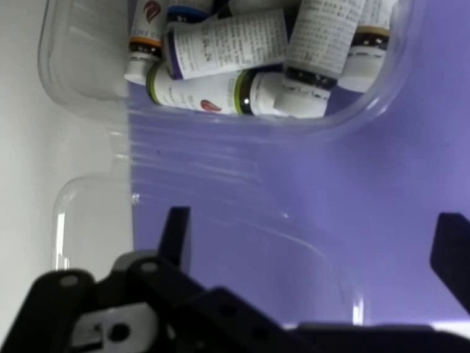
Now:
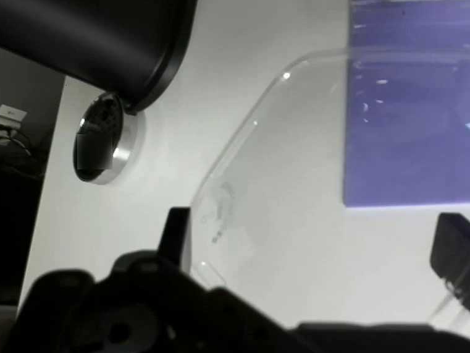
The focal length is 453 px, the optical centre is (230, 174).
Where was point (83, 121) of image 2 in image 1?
out of view
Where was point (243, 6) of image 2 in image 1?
[21, 79]
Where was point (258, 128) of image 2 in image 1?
[48, 227]
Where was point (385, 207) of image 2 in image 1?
hidden
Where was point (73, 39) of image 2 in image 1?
out of view
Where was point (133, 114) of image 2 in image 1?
out of view
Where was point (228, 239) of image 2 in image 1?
out of view
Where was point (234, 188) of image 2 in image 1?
hidden
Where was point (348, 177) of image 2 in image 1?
hidden
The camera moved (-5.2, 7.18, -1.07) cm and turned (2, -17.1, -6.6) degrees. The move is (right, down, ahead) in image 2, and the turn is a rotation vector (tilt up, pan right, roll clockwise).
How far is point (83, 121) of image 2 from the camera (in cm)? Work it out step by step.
Match in image 1: out of view, so can't triangulate
Depth by eye ≈ 46.9 cm
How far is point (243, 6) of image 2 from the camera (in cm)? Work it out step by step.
Match in image 1: (21, 79)
Lens distortion: small
Without the rotation = (21, 79) rotated by (-2, 17.1, 6.6) degrees = (180, 88)
Parallax in y = 88 - 6 = 82 px
Pixels from centre = 88 - 174 = -86 px
Depth = (focal length × move down - pixels from centre × move ahead) / parallax = (453 × 7.18 - (-86) × (-1.07)) / 82 = (3252.54 - 92.02) / 82 = 3160.52 / 82 = 38.5 cm
